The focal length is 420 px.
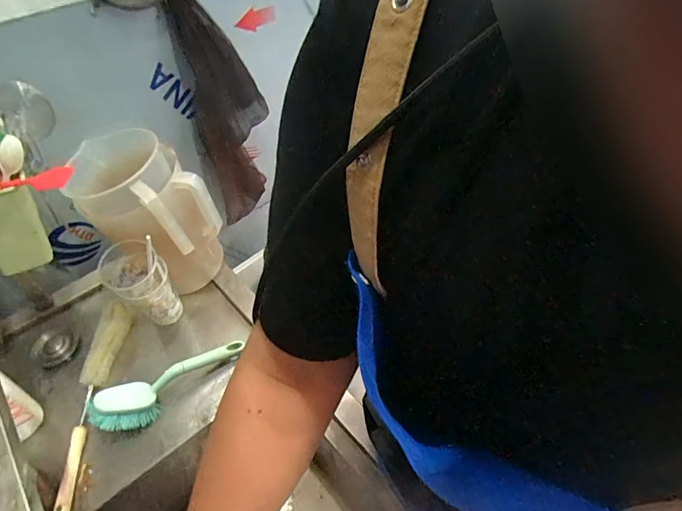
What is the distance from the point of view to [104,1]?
0.747m

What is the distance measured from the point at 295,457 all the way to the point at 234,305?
0.499m

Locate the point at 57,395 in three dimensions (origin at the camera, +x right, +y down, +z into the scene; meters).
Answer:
(-0.496, 0.244, 0.695)

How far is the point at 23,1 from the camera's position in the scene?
2.341 feet

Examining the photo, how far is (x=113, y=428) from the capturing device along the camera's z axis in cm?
62.6

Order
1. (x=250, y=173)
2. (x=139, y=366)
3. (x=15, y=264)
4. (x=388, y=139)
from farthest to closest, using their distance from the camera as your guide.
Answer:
1. (x=250, y=173)
2. (x=139, y=366)
3. (x=15, y=264)
4. (x=388, y=139)

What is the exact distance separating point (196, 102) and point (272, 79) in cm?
26.2

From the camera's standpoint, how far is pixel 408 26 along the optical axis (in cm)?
20.0

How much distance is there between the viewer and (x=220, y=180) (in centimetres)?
112.0

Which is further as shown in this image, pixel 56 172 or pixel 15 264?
pixel 15 264

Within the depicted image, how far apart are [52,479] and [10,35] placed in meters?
0.853

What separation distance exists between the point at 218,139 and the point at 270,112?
0.150 meters

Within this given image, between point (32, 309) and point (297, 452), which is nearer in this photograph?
point (297, 452)

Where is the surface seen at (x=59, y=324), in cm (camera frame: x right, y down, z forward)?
(-57.7, 14.1, 81.4)

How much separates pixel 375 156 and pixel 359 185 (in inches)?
0.79

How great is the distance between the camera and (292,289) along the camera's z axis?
1.204ft

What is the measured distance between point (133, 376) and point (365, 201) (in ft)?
2.159

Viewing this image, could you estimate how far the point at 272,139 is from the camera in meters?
1.090

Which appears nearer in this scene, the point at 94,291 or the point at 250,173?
the point at 94,291

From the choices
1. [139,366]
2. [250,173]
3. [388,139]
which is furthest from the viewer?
[250,173]

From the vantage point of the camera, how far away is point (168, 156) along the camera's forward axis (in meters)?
0.720

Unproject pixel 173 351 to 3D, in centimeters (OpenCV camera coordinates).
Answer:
(-31.0, 17.8, 75.1)

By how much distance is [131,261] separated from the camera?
2.324 ft
